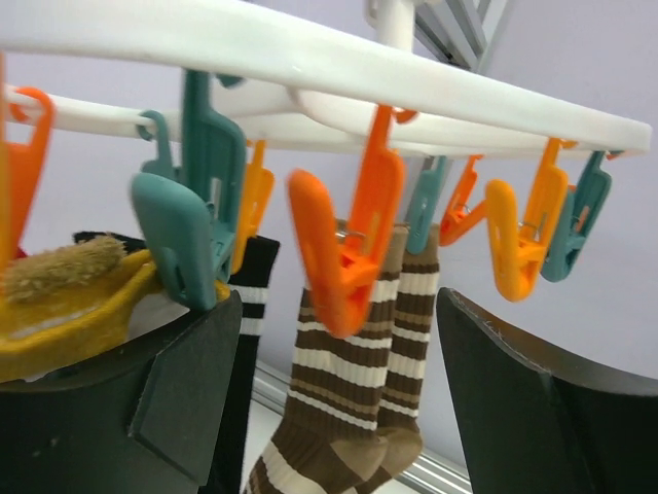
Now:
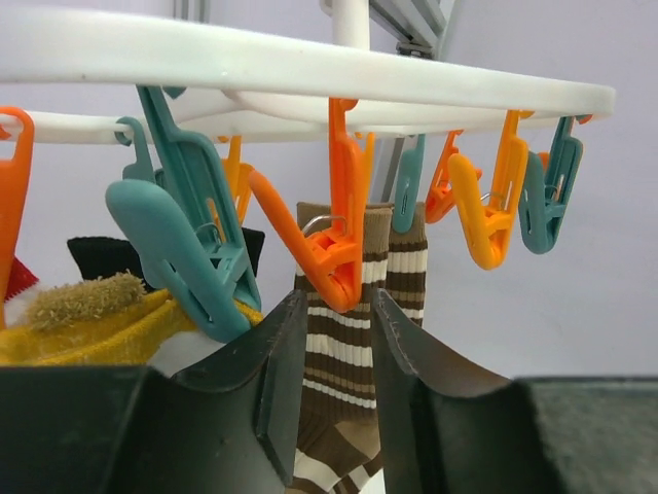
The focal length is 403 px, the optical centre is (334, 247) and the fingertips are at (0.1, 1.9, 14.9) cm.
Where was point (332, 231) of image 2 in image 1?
[346, 247]
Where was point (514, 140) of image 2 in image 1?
[553, 170]
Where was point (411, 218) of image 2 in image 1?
[425, 240]
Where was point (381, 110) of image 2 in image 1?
[423, 127]
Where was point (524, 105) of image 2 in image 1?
[572, 135]
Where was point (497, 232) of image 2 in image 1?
[528, 263]
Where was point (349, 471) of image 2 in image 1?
[340, 492]
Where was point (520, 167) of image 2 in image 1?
[558, 198]
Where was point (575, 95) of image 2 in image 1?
[618, 129]
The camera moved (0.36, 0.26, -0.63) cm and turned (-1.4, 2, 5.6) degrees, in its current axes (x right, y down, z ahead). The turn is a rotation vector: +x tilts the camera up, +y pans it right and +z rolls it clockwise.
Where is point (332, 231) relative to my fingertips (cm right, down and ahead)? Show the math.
Same point in image 1: (346, 247)
Lens distortion: small
Without the rotation = (346, 247) rotated by (1.4, -2, -5.6) degrees = (331, 237)
Shift in y = 237 - 231 = 6 px, too small to triangulate
Depth by eye ≈ 13.2 cm
Right of the camera = (x - centre x) · depth / focal length = (332 - 334) · 13.2 / 403 = -0.1 cm
Down from the camera = (y - centre y) · depth / focal length = (231 - 247) · 13.2 / 403 = -0.5 cm
Offset = (right, down, depth) - fingertips = (-0.1, -0.5, 13.2) - (0.1, 1.9, 14.9) = (-0.2, -2.4, -1.7) cm
Would closing now pinch that exact spot? no
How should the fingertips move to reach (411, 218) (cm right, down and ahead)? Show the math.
Same point in image 1: (425, 240)
Lens distortion: small
Without the rotation = (425, 240) rotated by (1.4, -2, -5.6) degrees = (409, 222)
Shift in y = 222 - 218 = 4 px, too small to triangulate
Depth by eye ≈ 28.0 cm
Right of the camera = (x - centre x) · depth / focal length = (411 - 334) · 28.0 / 403 = 5.3 cm
Down from the camera = (y - centre y) · depth / focal length = (218 - 247) · 28.0 / 403 = -2.0 cm
Offset = (right, down, depth) - fingertips = (5.3, -2.0, 28.0) - (0.1, 1.9, 14.9) = (5.2, -3.9, 13.1) cm
Would closing now pinch that exact spot? no
